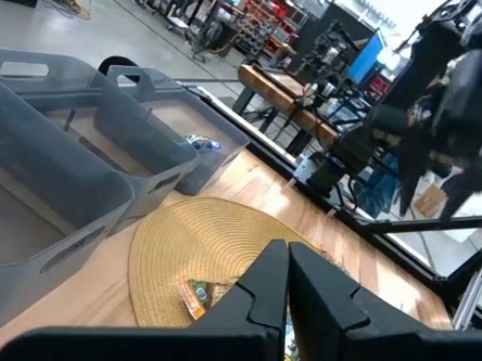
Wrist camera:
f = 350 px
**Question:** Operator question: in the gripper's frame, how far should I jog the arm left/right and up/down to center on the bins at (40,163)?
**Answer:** left 205 mm; down 20 mm

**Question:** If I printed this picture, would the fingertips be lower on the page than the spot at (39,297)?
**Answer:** no

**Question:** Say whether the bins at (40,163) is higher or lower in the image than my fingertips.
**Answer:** higher

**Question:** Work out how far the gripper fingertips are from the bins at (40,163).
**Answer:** approximately 288 mm

